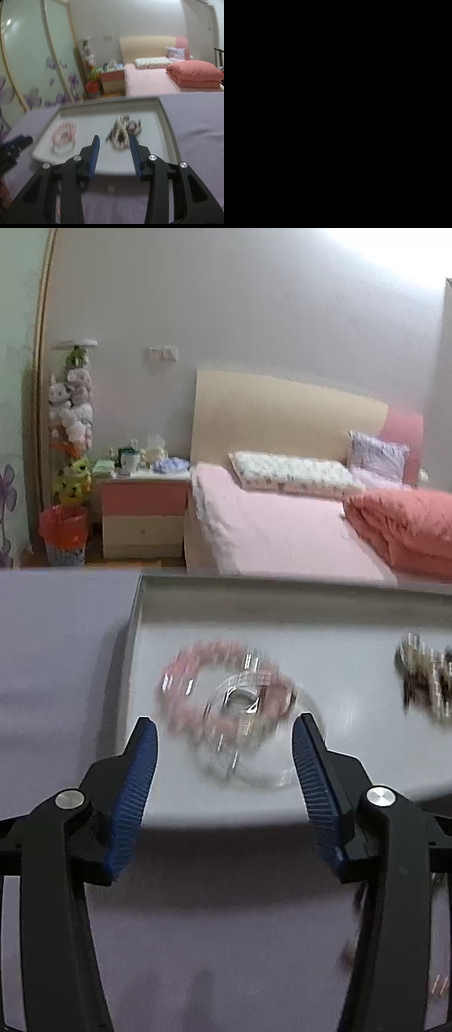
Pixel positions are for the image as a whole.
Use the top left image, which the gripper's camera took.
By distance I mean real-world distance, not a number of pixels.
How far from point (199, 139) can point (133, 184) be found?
168 mm

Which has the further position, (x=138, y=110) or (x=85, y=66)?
(x=85, y=66)

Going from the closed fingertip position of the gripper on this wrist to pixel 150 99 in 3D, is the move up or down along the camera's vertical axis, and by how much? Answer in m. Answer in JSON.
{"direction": "up", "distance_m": 0.070}

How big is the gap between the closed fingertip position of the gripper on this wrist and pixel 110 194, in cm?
9.7

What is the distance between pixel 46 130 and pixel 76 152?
0.14m

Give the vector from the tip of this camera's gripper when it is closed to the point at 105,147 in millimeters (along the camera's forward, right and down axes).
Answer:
(87, -19, 37)

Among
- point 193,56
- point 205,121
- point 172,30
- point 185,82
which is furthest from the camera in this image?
point 193,56

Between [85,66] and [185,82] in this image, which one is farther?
[85,66]

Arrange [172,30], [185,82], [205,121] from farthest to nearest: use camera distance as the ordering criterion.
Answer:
[172,30]
[185,82]
[205,121]

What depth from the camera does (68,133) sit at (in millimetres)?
258

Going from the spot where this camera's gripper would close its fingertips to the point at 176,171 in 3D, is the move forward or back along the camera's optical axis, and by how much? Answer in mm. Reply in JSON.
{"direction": "back", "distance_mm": 71}

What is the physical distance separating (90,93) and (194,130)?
1.93 meters

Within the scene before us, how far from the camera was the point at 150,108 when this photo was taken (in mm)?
280

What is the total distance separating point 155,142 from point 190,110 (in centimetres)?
15.9

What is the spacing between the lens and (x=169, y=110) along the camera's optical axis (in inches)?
10.50

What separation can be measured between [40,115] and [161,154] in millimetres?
485

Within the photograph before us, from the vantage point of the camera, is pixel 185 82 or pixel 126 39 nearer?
pixel 185 82

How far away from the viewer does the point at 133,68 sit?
1646 millimetres

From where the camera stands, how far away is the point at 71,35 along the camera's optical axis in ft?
5.19

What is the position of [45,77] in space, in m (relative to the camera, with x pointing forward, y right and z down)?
(1.074, -0.828, -0.432)

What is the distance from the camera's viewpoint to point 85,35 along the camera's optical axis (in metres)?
1.68

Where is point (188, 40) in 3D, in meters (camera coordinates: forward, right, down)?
(1.409, 1.618, -1.531)

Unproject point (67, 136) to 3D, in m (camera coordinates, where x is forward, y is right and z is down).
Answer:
(0.251, -0.116, 0.064)

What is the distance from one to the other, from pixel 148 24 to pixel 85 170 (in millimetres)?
2311

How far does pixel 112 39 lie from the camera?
170.9 centimetres

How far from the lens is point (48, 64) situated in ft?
3.66

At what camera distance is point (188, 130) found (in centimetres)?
19.6
